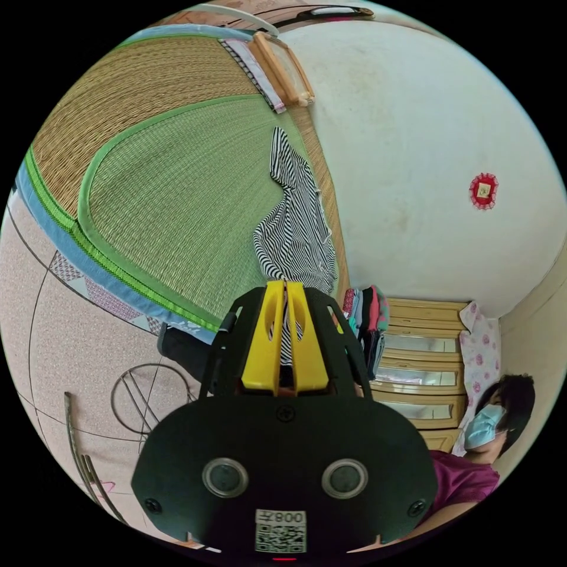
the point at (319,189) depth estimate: 29.0 inches
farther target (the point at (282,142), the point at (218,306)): the point at (282,142)
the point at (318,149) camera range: 29.5 inches
